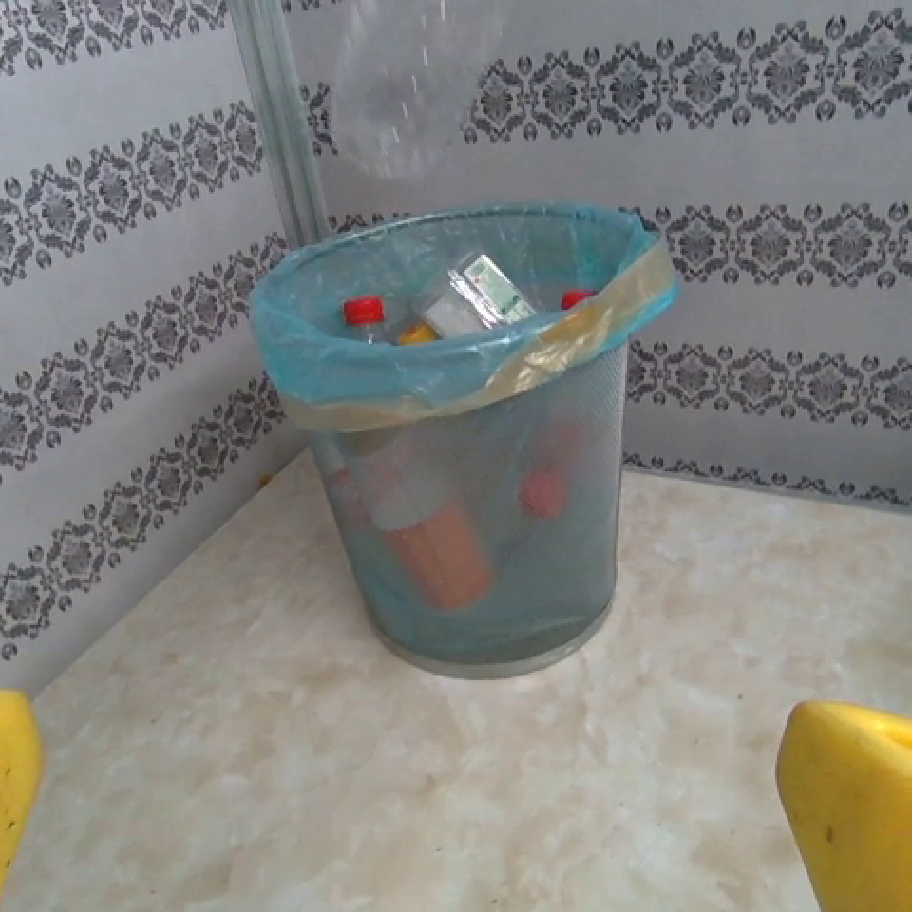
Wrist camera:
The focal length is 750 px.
Gripper needs to go left or right to reach the bin near (466, 451)?
Right
Teleop check — nudging the hand 20 cm forward, would it still be short of the bin near (466, 451)?
Yes
